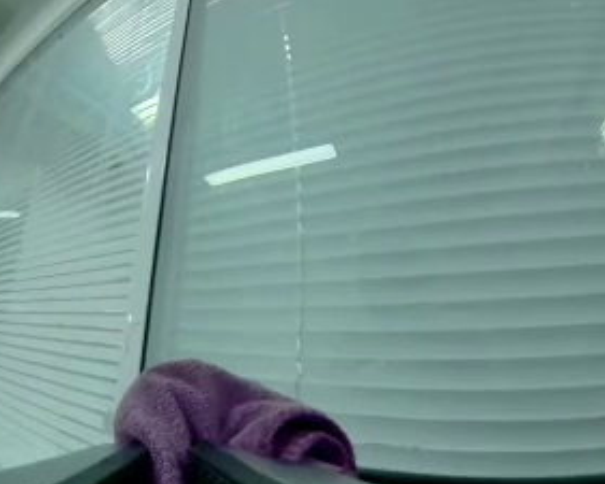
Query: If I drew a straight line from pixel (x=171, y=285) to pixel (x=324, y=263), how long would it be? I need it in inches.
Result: 6.5 in
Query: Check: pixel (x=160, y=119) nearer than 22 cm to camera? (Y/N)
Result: N
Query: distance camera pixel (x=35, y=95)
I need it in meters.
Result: 0.714 m
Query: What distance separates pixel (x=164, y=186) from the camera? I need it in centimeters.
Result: 38.2 cm
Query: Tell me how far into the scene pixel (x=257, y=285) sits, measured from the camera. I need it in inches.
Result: 12.2 in
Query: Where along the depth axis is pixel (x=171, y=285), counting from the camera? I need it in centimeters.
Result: 33.2 cm
